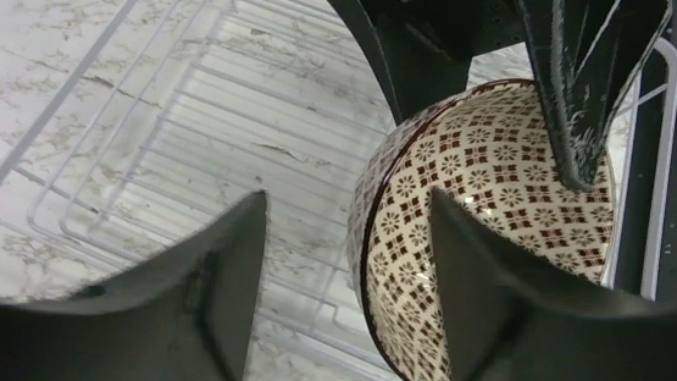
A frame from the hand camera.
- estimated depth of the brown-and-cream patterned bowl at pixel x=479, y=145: 20.2cm
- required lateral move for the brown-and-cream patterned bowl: Right
